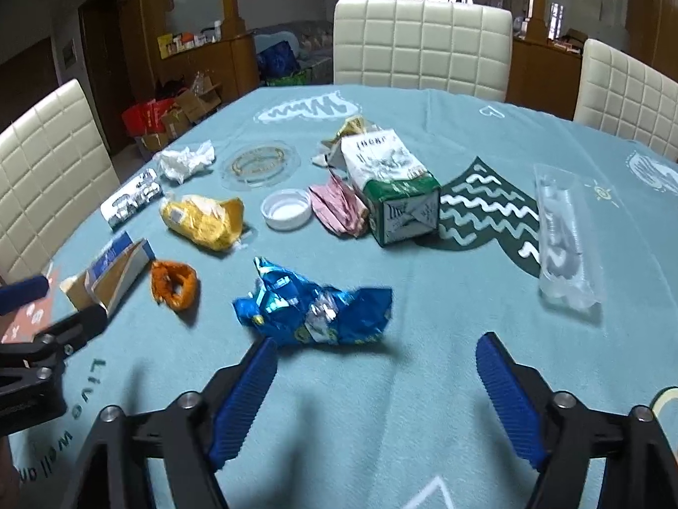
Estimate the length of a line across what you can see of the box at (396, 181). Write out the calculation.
Physical span ≈ 5.3 cm
Edge pixels: (358, 193), (429, 172)
Span in pixels = √((429 − 358)² + (193 − 172)²) = 74 px
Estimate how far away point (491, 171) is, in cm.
29.6
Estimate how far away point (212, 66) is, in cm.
172.4
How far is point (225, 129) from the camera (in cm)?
39.2
